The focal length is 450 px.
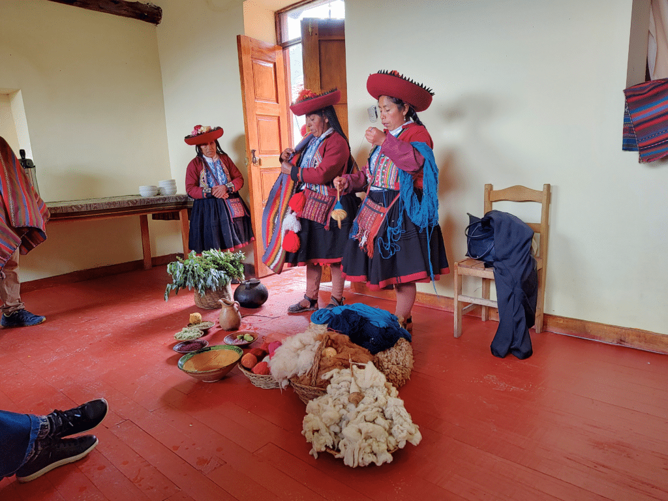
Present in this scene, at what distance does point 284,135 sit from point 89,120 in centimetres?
213

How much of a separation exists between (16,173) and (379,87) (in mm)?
2558

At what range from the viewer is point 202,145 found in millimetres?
4383

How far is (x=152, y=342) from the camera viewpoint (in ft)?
9.91

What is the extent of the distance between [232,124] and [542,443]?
408 cm

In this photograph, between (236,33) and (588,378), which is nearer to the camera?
(588,378)

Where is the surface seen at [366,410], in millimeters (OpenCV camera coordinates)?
(126, 623, 1759)

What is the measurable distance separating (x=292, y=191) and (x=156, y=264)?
2943mm

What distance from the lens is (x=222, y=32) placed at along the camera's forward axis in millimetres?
4629

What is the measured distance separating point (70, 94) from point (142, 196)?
1.35m

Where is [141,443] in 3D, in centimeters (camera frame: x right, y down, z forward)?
(-81, 82, 191)

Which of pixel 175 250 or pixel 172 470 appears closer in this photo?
pixel 172 470

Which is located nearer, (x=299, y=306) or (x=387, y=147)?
(x=387, y=147)

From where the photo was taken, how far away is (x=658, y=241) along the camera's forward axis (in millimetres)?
2529

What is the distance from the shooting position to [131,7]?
5.06m

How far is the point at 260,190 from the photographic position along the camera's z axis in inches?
177

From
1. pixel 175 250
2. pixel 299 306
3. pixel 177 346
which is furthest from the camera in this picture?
pixel 175 250

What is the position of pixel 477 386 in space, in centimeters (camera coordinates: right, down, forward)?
(72, 68, 227)

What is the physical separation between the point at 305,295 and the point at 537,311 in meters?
1.69

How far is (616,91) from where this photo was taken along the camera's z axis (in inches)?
101

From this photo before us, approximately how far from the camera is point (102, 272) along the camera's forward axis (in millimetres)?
5098

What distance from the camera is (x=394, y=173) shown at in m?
2.71

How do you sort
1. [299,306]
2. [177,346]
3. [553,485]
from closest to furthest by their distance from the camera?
1. [553,485]
2. [177,346]
3. [299,306]
